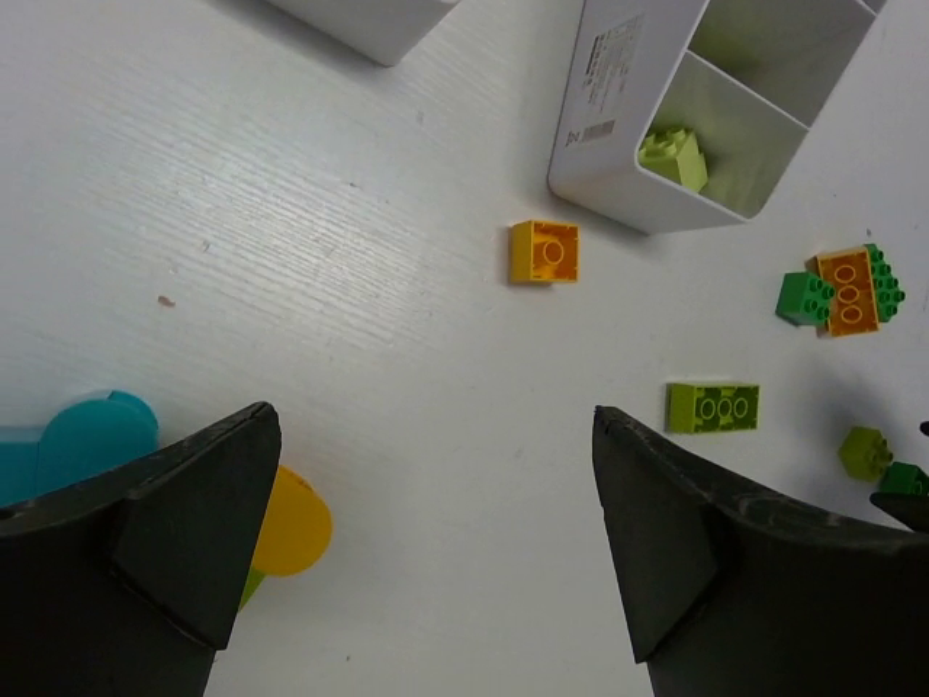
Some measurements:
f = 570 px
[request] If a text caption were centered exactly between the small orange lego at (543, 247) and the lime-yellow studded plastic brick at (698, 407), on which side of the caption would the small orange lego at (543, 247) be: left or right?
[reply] left
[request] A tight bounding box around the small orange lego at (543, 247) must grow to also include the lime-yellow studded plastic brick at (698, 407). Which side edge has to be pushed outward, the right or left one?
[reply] right
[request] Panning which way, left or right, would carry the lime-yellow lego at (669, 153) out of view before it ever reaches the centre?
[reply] left
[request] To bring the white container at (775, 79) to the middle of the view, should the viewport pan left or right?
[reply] right
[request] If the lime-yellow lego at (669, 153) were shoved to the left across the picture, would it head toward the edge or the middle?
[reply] the middle
